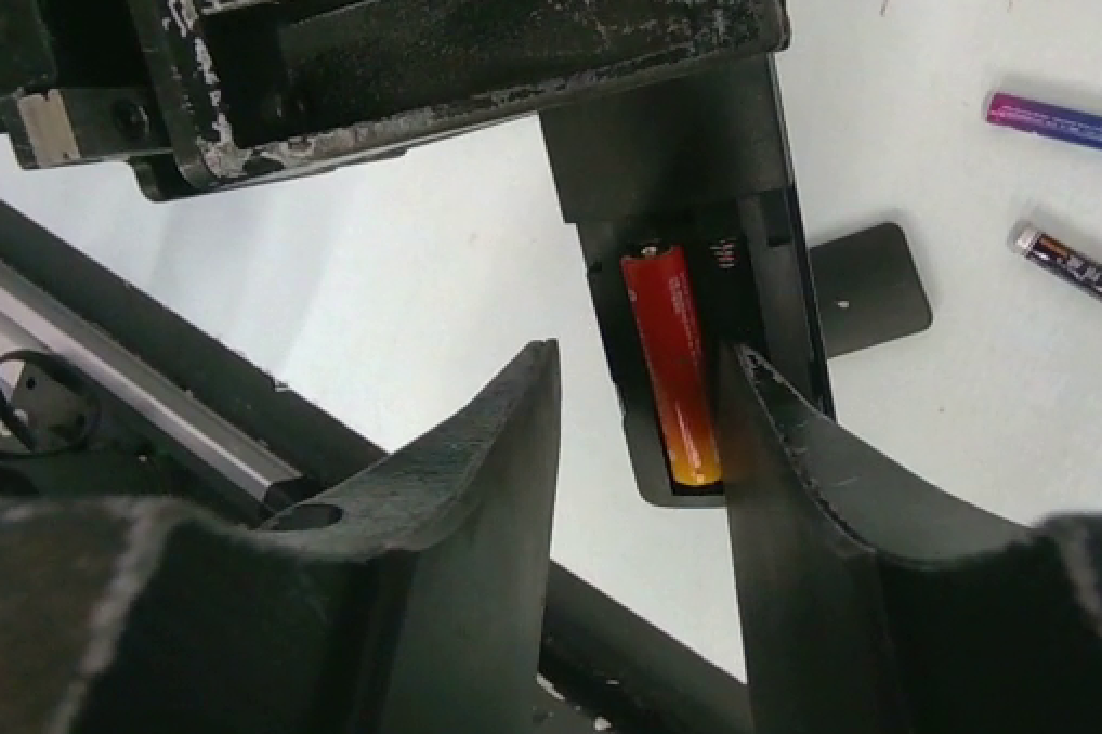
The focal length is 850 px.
A ruler laid along the red battery at (659,276) would read about 1.7 inches.
The dark battery at (1033,243) has a depth from the camera of 10.4 inches.
The depth of the red battery at (659,276) is 5.3 inches.
